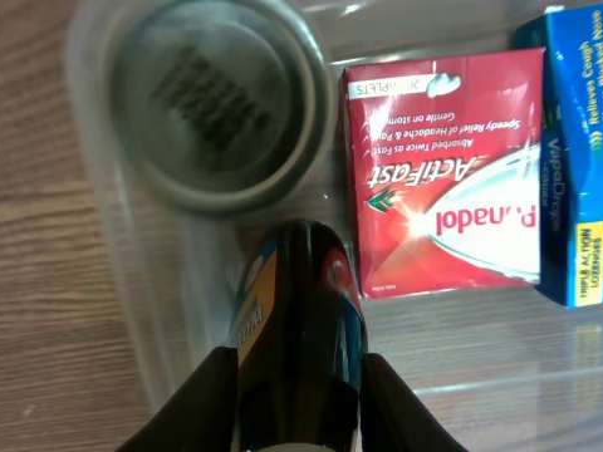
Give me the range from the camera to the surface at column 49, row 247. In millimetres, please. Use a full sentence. The surface at column 49, row 247 has a depth from the camera of 195 mm.
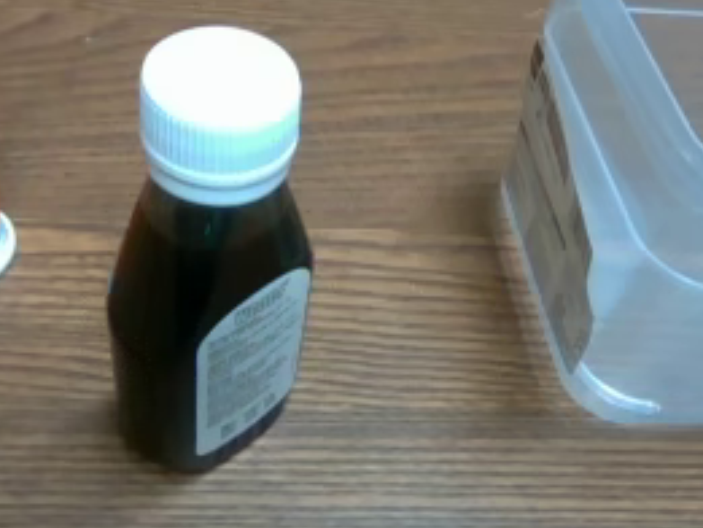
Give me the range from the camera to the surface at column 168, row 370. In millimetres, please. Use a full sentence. The surface at column 168, row 370 has a depth from the camera of 191 mm.
